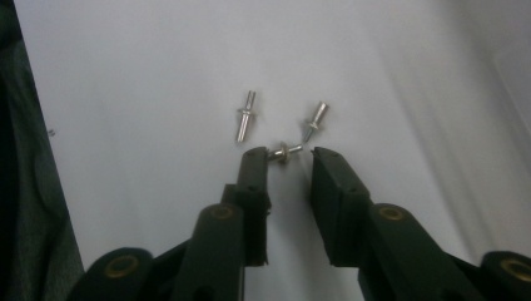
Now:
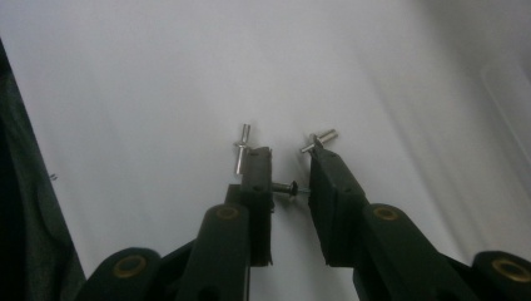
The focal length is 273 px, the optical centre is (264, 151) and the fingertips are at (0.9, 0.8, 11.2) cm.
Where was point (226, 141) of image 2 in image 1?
[228, 108]
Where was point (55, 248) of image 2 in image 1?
[48, 218]
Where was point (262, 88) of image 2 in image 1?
[269, 58]
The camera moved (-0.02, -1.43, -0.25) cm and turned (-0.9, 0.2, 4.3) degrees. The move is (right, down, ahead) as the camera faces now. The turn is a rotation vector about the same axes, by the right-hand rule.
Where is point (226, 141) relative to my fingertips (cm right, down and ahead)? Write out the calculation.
Match in image 1: (228, 108)
Lens distortion: small
Corrected for the turn = (228, 108) rotated by (0.9, -0.2, -4.3) degrees = (224, 106)
Parallax in y = 106 - 141 = -35 px
Pixels from centre = 106 - 151 = -45 px
Depth = (focal length · move down - pixels from centre · move ahead) / parallax = (273 · (-1.43) - (-45) · (-0.25)) / (-35) = (-390.39 - 11.25) / (-35) = -401.64 / (-35) = 11.5 cm
Right of the camera = (x - centre x) · depth / focal length = (226 - 264) · 11.5 / 273 = -1.6 cm
Down from the camera = (y - centre y) · depth / focal length = (141 - 151) · 11.5 / 273 = -0.4 cm
Offset = (right, down, depth) - fingertips = (-1.6, -0.4, 11.5) - (0.9, 0.8, 11.2) = (-2.5, -1.2, 0.3) cm
Between the fingers? maybe
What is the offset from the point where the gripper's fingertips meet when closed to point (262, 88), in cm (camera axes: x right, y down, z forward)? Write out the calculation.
Match in image 1: (269, 58)
Lens distortion: small
Corrected for the turn = (269, 58) rotated by (0.9, -0.2, -4.3) degrees = (261, 53)
Parallax in y = 53 - 88 = -35 px
Pixels from centre = 53 - 151 = -98 px
Depth = (focal length · move down - pixels from centre · move ahead) / parallax = (273 · (-1.43) - (-98) · (-0.25)) / (-35) = (-390.39 - 24.5) / (-35) = -414.89 / (-35) = 11.9 cm
Right of the camera = (x - centre x) · depth / focal length = (262 - 264) · 11.9 / 273 = -0.1 cm
Down from the camera = (y - centre y) · depth / focal length = (88 - 151) · 11.9 / 273 = -2.7 cm
Offset = (right, down, depth) - fingertips = (-0.1, -2.7, 11.9) - (0.9, 0.8, 11.2) = (-1.0, -3.5, 0.7) cm
Between the fingers? no
